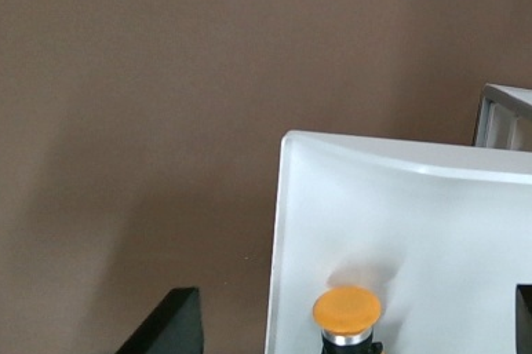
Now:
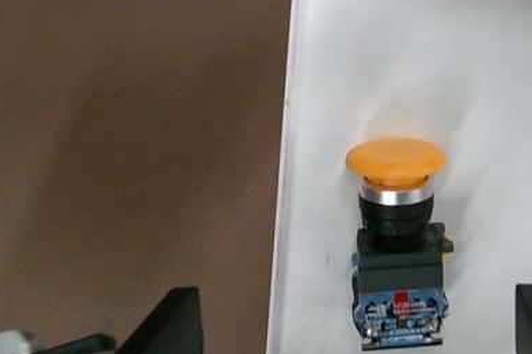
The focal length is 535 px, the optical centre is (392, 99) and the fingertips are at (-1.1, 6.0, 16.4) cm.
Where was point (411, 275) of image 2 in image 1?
out of view
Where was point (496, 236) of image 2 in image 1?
[421, 348]
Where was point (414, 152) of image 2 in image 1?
[357, 310]
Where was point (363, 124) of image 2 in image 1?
[327, 275]
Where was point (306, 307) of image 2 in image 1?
out of view
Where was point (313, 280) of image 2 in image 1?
out of view
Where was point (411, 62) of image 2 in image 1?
[360, 235]
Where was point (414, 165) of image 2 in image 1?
[356, 322]
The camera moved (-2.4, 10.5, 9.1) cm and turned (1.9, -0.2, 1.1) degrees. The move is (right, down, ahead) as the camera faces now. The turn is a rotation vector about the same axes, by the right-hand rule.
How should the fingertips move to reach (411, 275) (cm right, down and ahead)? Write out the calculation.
In image 1: out of view, so can't triangulate
Depth by eye ≈ 19.8 cm
Right of the camera = (x − centre x) × depth / focal length = (411 − 392) × 19.8 / 535 = 0.7 cm
Down from the camera = (y − centre y) × depth / focal length = (275 − 99) × 19.8 / 535 = 6.5 cm
From the fingertips = (right, down, depth) − fingertips = (0.7, 6.5, 19.8) − (-1.1, 6.0, 16.4) = (1.8, 0.5, 3.4) cm
Would the fingertips close on that exact spot? no
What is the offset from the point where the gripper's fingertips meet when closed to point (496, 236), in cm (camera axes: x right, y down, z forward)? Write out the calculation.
In image 1: (421, 348)
Lens distortion: small
Corrected for the turn = (421, 348) rotated by (-1.9, 0.2, -1.1) degrees = (428, 369)
Parallax in y = 369 − 236 = 133 px
Pixels from centre = 369 − 99 = 270 px
Depth = (focal length × move down − pixels from centre × move ahead) / parallax = (535 × 10.5 − 270 × 9.1) / 133 = (5617.5 − 2457) / 133 = 3160.5 / 133 = 23.8 cm
Right of the camera = (x − centre x) × depth / focal length = (496 − 392) × 23.8 / 535 = 4.6 cm
Down from the camera = (y − centre y) × depth / focal length = (236 − 99) × 23.8 / 535 = 6.1 cm
From the fingertips = (right, down, depth) − fingertips = (4.6, 6.1, 23.8) − (-1.1, 6.0, 16.4) = (5.7, 0.1, 7.4) cm
Would the fingertips close on that exact spot? no
